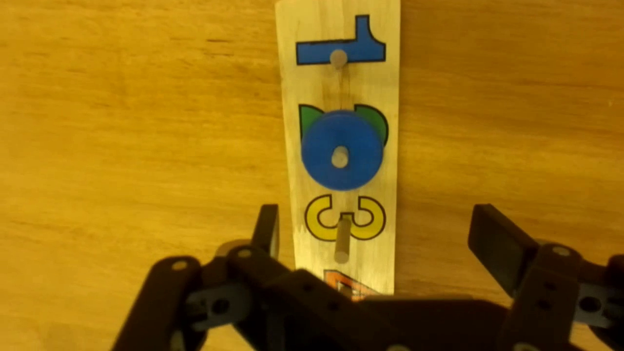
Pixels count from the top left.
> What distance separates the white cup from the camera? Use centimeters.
I can't find the white cup in this picture.
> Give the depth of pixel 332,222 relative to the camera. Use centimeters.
Its depth is about 19.6 cm.
